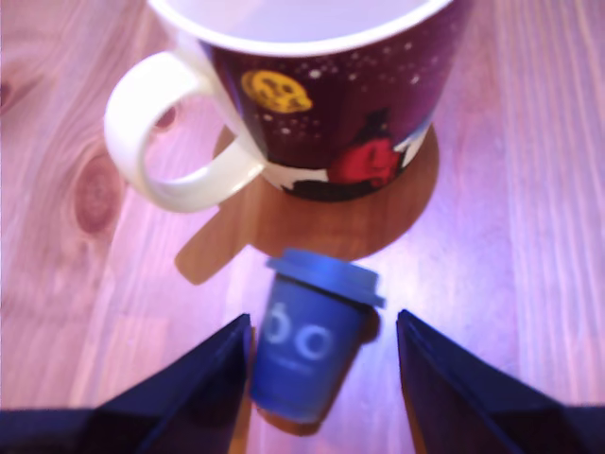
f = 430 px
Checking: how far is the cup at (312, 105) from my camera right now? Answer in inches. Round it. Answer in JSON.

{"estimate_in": 4}

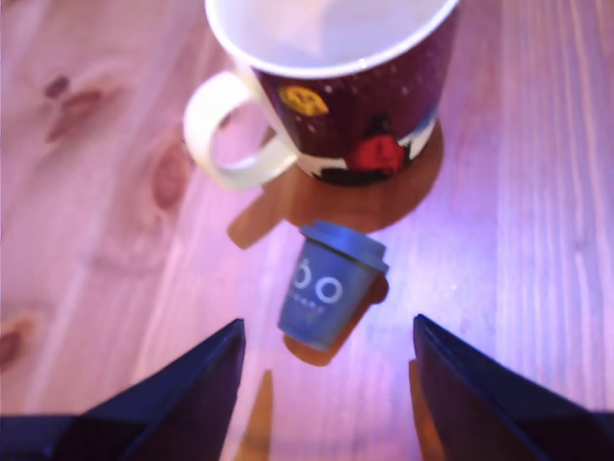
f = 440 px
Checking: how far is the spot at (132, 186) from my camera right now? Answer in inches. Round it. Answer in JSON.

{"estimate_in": 9}

